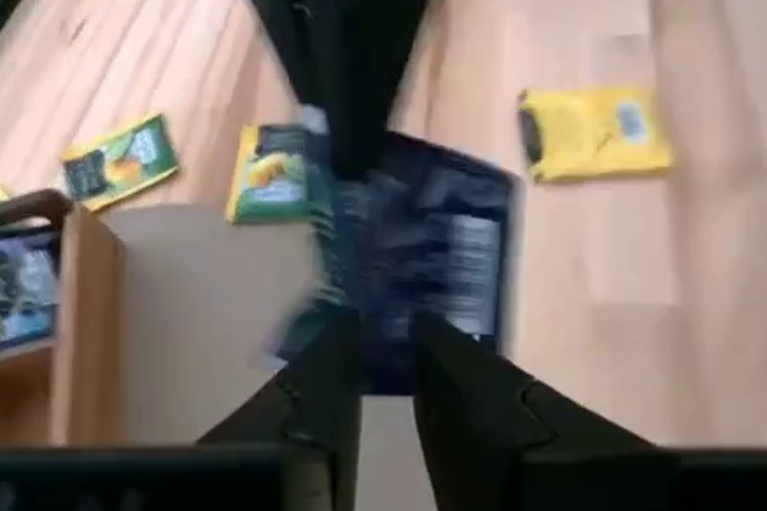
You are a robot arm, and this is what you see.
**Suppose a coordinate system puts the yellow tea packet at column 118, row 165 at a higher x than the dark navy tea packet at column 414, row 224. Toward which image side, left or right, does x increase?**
left

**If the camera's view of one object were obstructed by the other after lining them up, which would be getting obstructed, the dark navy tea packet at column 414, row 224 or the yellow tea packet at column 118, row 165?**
the yellow tea packet

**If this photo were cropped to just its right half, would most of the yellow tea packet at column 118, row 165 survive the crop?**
no

